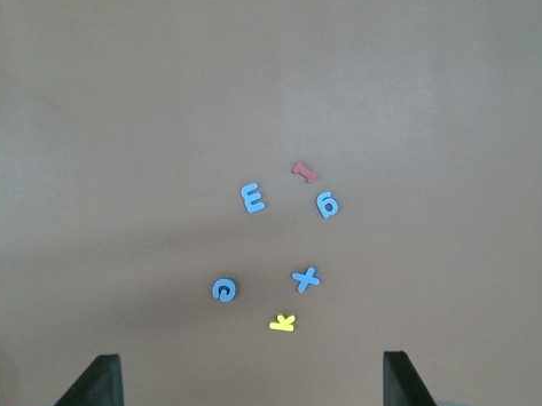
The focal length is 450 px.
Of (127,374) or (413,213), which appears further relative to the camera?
(127,374)

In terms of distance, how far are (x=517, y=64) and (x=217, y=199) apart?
0.438m

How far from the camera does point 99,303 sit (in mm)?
631

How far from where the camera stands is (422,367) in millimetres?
613

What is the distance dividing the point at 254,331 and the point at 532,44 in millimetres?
537

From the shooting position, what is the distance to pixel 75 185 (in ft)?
2.029

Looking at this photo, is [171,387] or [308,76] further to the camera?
[171,387]

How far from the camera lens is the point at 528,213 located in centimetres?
58.7

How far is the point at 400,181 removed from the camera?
0.593 metres

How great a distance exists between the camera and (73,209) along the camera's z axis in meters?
0.621

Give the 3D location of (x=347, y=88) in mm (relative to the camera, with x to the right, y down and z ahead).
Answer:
(102, -153, 587)

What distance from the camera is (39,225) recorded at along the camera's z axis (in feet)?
2.054

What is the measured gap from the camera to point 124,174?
613mm

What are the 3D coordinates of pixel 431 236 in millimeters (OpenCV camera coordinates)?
(218, 45, 597)

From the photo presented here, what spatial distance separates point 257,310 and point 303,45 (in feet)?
1.203

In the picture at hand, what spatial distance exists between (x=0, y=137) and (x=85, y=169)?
0.127 metres

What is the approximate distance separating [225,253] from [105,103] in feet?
0.857

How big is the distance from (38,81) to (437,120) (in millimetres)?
543

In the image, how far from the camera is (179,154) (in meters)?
0.607

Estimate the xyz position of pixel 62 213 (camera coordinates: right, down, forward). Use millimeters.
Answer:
(-290, 14, 623)

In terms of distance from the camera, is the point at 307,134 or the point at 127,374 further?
the point at 127,374
